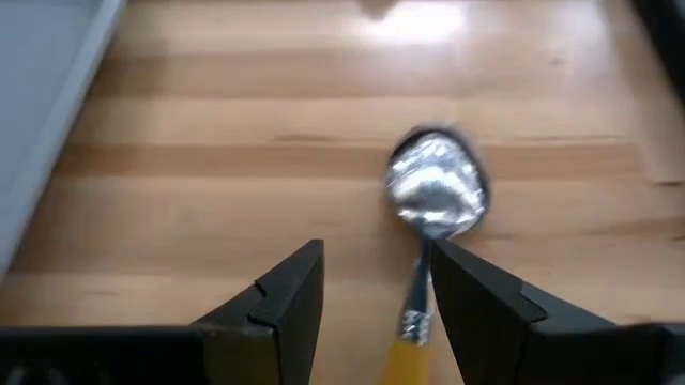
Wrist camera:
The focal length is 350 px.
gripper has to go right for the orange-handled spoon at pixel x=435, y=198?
yep
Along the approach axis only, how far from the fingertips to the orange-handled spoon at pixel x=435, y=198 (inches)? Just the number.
1.2
